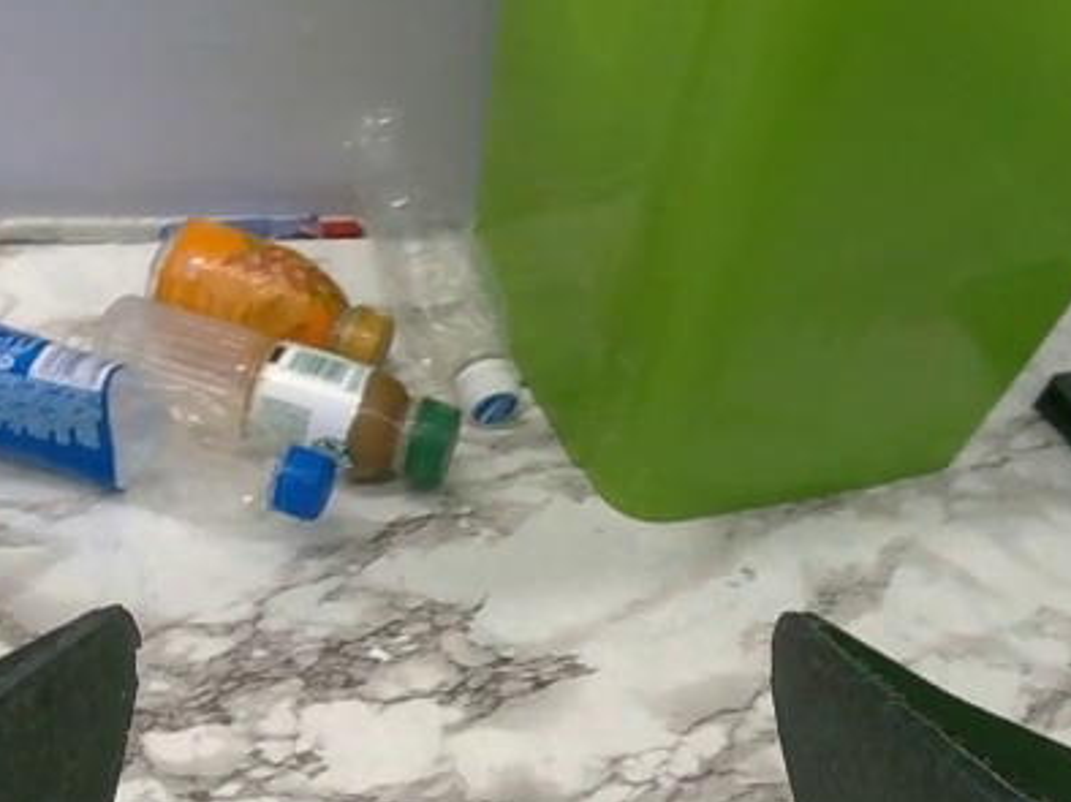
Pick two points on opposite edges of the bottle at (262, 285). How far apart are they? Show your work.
True size ≈ 11.8 cm
Edge pixels: (158, 251), (391, 327)
Size in the image = √((391 − 158)² + (327 − 251)²) = 245 px
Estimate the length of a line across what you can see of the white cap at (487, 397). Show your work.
True size ≈ 3.4 cm
Edge pixels: (487, 357), (487, 425)
Size in the image = 425 − 357 = 68 px
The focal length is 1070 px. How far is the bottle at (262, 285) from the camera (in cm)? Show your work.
Distance = focal length × true size ÷ size in the image = 1070 × 11.8 ÷ 245 = 51.5 cm
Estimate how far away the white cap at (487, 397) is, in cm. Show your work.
Distance = focal length × true size ÷ size in the image = 1070 × 3.4 ÷ 68 = 53.5 cm
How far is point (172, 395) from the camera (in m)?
0.482
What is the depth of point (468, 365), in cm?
54.6
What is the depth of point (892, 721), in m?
0.105
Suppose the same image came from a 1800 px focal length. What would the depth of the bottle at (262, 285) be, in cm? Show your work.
Distance = focal length × true size ÷ size in the image = 1800 × 11.8 ÷ 245 = 86.7 cm
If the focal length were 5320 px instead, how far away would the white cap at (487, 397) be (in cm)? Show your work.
Distance = focal length × true size ÷ size in the image = 5320 × 3.4 ÷ 68 = 266.0 cm
